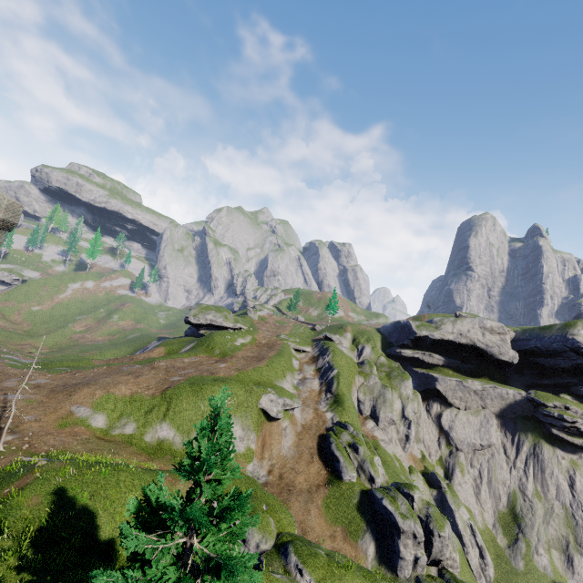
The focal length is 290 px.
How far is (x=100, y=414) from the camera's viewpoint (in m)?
30.3

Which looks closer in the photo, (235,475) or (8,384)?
(235,475)

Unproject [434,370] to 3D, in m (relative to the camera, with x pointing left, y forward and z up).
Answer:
(-30.92, 63.22, -17.09)

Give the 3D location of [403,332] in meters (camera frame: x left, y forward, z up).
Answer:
(-25.67, 67.06, -9.54)

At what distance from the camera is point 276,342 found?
190 feet

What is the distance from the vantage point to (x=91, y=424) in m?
29.1

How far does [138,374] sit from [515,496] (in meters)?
62.8

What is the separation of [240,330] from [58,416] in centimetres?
3539

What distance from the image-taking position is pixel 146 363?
4294 cm

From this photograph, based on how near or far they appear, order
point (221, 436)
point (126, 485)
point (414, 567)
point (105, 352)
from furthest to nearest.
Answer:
point (105, 352), point (414, 567), point (126, 485), point (221, 436)

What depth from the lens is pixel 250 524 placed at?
10078mm

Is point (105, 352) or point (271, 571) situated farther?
point (105, 352)

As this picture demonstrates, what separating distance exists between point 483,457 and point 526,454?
744 cm

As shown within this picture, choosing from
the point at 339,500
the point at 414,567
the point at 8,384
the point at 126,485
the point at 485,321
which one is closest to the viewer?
the point at 126,485

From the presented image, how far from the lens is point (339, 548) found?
26.4 meters

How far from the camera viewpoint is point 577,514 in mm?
46062

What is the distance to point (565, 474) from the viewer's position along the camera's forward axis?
49406 mm

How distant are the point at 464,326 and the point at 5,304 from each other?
115869mm

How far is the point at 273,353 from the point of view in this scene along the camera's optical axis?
1993 inches

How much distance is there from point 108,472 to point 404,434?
4533 centimetres

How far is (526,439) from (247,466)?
52486mm

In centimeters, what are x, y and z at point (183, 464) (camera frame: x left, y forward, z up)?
(328, 887, -525)

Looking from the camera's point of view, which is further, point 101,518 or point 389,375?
point 389,375
